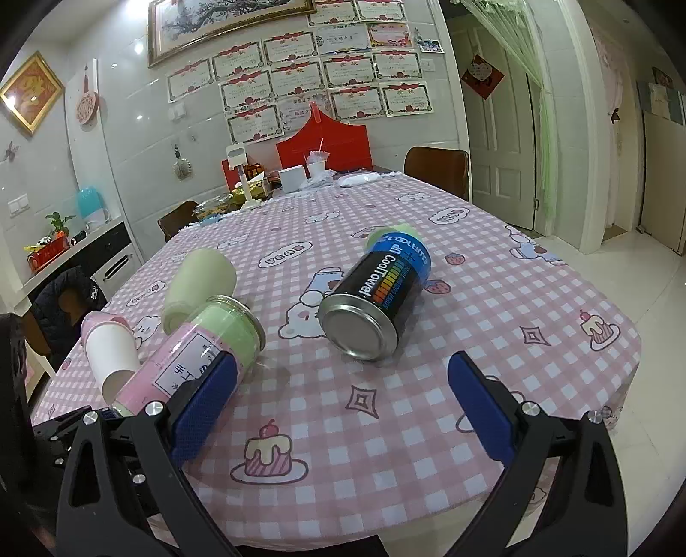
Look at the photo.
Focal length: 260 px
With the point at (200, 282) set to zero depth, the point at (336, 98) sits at 87 cm.
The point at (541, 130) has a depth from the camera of 128 cm.
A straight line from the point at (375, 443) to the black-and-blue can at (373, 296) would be 10 cm long.
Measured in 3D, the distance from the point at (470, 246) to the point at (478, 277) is 8 cm.
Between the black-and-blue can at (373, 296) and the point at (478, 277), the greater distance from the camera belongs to the point at (478, 277).
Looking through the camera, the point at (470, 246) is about 34 cm away.
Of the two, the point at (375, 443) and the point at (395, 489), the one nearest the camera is the point at (395, 489).
